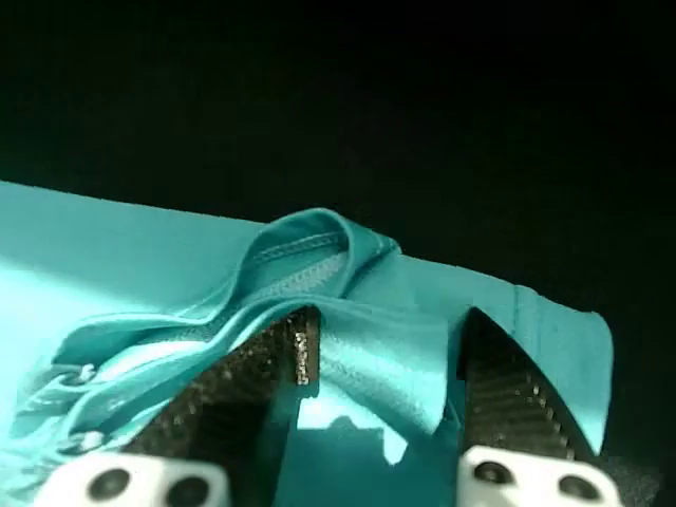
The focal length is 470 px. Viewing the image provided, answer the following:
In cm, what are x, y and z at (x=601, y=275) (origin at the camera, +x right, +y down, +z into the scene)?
(8.5, 0.7, 16.2)

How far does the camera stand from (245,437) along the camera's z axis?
85 millimetres

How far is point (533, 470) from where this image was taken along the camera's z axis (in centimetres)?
7.7

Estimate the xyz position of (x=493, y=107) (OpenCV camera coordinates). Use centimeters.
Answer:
(4.9, -5.0, 16.3)

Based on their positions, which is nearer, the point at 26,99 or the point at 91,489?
the point at 91,489

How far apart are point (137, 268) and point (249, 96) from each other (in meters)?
0.067

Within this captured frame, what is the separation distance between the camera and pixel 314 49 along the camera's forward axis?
0.163m

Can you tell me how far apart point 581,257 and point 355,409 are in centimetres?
9.2

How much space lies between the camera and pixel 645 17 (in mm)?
164

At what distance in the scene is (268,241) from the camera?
0.143 m

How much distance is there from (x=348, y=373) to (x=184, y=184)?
82 millimetres

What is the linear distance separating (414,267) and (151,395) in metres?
0.084

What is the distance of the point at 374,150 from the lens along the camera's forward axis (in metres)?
0.161

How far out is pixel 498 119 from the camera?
0.534ft

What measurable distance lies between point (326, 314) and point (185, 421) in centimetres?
5.2

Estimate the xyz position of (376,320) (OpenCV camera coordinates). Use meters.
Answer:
(0.007, 0.018, 0.130)

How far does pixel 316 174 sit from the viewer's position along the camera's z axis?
6.28 inches

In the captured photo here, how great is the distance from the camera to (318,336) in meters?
0.125

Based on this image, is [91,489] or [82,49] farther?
[82,49]

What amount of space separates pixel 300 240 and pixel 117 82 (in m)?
0.084
